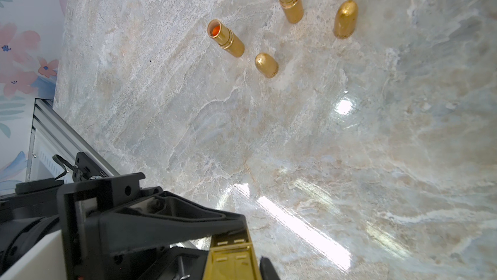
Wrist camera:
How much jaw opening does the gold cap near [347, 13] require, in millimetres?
~19 mm
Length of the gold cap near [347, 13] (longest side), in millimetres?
~33 mm
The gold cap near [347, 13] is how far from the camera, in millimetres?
~166 mm
